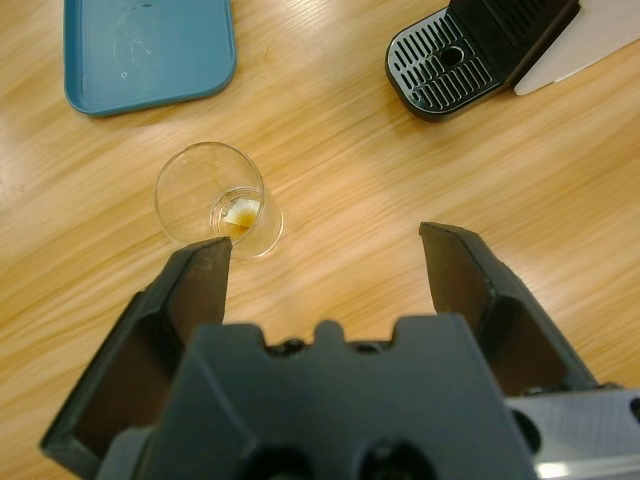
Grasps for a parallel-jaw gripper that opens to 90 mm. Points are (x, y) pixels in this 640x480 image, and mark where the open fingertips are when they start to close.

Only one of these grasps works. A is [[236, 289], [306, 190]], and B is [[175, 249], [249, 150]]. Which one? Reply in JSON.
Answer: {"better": "B", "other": "slips"}

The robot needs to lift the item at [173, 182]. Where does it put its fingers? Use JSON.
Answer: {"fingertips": [[186, 258], [257, 155]]}

